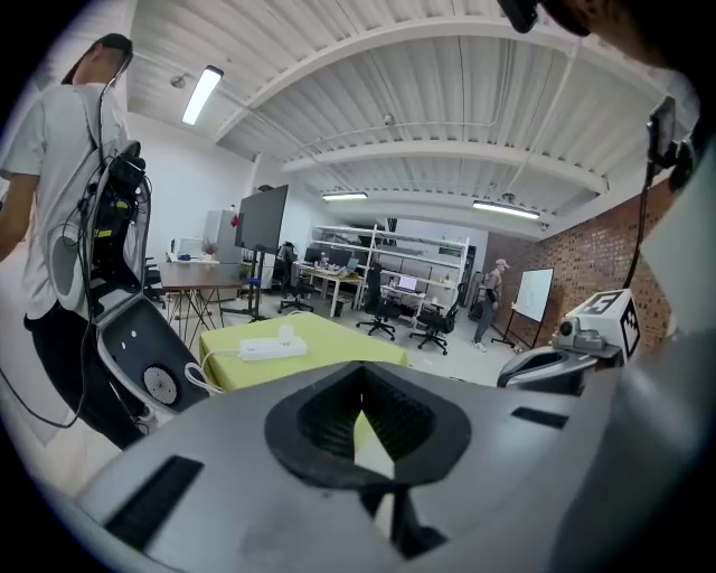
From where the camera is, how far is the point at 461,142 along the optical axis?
158.5cm

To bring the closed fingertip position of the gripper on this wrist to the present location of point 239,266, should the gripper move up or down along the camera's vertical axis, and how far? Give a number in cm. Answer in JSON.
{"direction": "up", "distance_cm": 31.8}

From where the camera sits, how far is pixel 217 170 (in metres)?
2.152

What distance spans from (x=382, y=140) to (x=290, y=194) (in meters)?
2.479

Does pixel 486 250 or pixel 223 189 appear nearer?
pixel 223 189

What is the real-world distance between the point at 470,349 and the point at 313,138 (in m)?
4.508

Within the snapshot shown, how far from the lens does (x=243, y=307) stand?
2.508 m

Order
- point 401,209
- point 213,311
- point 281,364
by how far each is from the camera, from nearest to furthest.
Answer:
1. point 281,364
2. point 213,311
3. point 401,209

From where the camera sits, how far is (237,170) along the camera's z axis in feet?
8.118

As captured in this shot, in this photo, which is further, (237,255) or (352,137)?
(237,255)

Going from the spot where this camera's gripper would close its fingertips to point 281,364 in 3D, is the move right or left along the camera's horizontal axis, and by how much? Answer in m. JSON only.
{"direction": "left", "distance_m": 0.247}

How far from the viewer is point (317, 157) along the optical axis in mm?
2606

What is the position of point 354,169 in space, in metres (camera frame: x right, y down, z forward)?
(-0.107, -2.290, 3.049)

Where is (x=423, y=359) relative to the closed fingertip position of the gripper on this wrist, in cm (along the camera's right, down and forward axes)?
(86.3, 100.1, 198.8)

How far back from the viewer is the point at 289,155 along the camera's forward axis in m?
2.716

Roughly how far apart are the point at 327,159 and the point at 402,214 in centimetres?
213.2

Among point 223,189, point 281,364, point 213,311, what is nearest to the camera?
point 281,364

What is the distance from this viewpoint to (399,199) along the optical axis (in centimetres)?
362.1

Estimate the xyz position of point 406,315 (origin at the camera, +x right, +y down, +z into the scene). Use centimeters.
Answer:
(97.7, 67.5, 338.3)

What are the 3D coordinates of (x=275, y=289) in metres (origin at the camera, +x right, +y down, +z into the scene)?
(-2.014, 0.166, 3.824)

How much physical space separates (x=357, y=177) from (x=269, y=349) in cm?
385.3

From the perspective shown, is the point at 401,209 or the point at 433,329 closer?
the point at 433,329

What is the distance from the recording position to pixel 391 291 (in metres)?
3.369

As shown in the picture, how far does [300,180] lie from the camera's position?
145.51 inches

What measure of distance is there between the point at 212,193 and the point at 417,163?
3.596m

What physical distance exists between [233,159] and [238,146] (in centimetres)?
30.3

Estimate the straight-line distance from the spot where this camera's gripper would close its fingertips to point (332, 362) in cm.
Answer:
49.8
